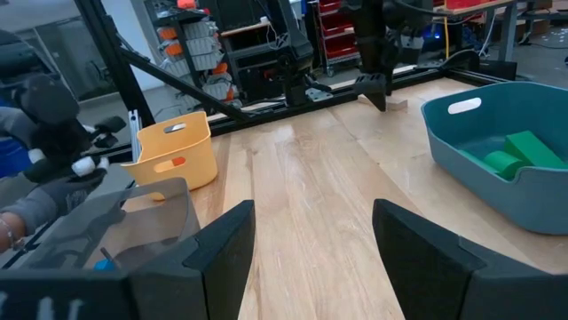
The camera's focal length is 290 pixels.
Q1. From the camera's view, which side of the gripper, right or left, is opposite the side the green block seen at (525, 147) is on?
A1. left

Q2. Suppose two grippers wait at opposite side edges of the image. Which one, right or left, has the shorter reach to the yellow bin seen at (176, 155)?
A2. left

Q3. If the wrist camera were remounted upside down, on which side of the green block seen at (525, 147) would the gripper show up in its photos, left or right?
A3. right

